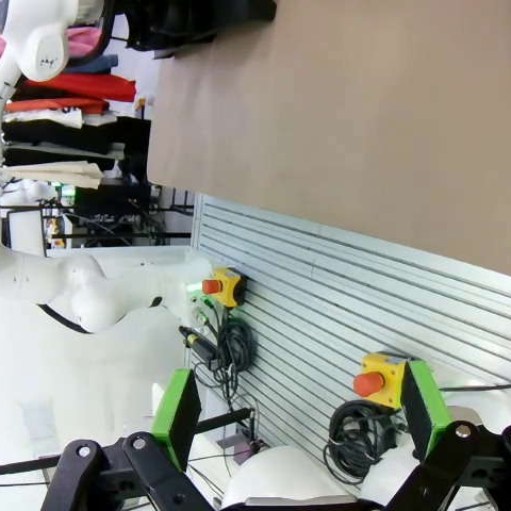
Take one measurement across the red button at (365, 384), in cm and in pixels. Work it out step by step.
Physical size ~ 4.8 cm
Opposite edges: (353, 384), (383, 384)
Size in the image = 383 - 353 = 30 px
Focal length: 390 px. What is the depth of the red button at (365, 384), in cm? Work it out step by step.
Depth = focal length * physical size / size in the image = 390 * 4.8 / 30 = 62.4 cm
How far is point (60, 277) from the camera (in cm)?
78.0
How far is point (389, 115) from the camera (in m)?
0.482
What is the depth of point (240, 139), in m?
0.725
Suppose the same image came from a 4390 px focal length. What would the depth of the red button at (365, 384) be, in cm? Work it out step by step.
Depth = focal length * physical size / size in the image = 4390 * 4.8 / 30 = 702.4 cm
